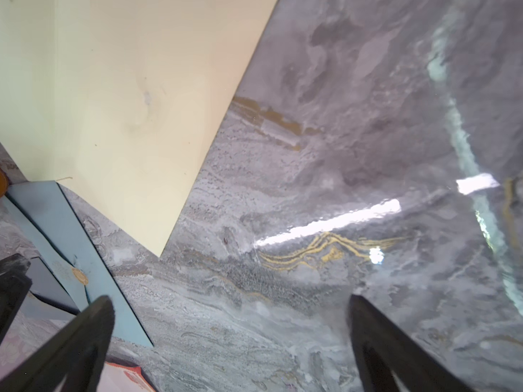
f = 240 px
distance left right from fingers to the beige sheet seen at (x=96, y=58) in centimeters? Around 7.6 cm to the left.
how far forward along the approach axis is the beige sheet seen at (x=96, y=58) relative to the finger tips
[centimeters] Approximately 8.8 cm.
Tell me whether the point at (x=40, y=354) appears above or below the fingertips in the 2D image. The point at (x=40, y=354) appears below the fingertips in the 2D image.
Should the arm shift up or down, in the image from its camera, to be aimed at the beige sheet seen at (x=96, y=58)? Up, as the camera sees it.
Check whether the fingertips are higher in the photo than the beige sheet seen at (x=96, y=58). No.
